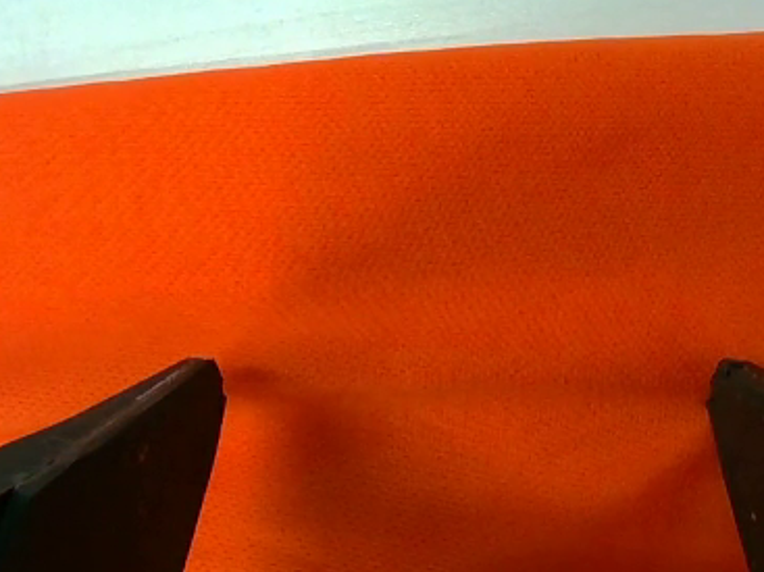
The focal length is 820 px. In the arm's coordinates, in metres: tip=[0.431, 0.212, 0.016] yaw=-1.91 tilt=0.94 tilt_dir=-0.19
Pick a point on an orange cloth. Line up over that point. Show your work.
Orange cloth: pixel (465, 273)
Where the gripper would land: (464, 378)
Offset right in the picture ≈ 0.001 m
Offset up in the picture ≈ 0.019 m
Picture right, in the arm's axes = (cos(yaw), sin(yaw)) = (cos(-1.91), sin(-1.91)) = (-0.333, -0.943)
Picture up, in the arm's axes = (-sin(yaw), cos(yaw)) = (0.943, -0.333)
Move = offset right × picture right + offset up × picture up = 0.001 × (-0.333, -0.943) + 0.019 × (0.943, -0.333) = (0.018, -0.007) m
Goal = tip + move = (0.431, 0.212) + (0.018, -0.007) = (0.449, 0.205) m
Length of the move = √(0.018² + (-0.007)²) = 0.019 m
Lined up before moving (within 0.02 m)? 0.019 < 0.02, so yes
